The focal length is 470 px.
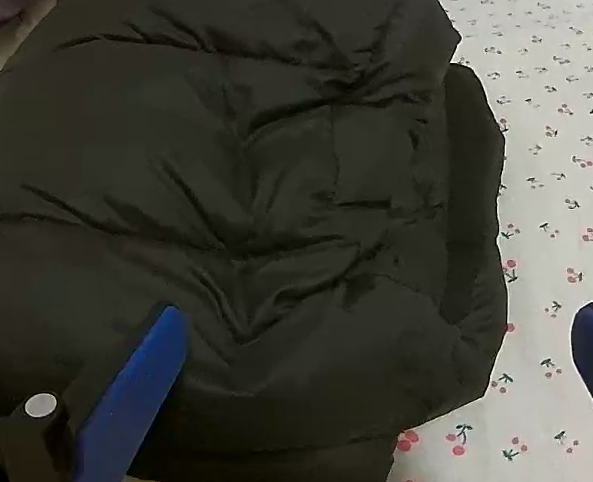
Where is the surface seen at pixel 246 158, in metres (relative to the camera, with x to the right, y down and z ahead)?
(-0.021, -0.034, 0.194)

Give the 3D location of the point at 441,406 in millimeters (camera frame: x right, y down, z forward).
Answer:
(62, 76, 196)

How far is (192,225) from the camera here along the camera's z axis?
173 mm

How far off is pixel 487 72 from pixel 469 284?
0.281 meters

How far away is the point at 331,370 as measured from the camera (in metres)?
0.166

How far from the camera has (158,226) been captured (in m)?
0.169

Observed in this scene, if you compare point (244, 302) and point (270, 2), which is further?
point (270, 2)

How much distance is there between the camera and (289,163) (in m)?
0.190

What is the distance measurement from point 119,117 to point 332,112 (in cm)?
9.7

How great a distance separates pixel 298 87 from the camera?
0.212 m

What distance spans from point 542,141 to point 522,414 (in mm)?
242

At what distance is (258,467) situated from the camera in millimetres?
195

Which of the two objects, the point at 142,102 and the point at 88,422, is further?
the point at 142,102

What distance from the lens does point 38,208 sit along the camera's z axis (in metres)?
0.161

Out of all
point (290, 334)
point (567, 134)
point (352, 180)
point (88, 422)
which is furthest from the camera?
point (567, 134)

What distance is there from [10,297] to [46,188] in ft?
0.141

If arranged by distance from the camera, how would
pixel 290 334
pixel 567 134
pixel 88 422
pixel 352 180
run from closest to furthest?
pixel 88 422
pixel 290 334
pixel 352 180
pixel 567 134

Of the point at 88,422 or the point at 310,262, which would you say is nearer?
the point at 88,422

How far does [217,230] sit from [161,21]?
0.385 ft

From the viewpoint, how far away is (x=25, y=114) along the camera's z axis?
187 millimetres

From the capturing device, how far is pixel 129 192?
167mm

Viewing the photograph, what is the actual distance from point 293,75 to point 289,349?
0.408ft

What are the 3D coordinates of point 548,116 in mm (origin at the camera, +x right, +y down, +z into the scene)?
(228, -110, 377)
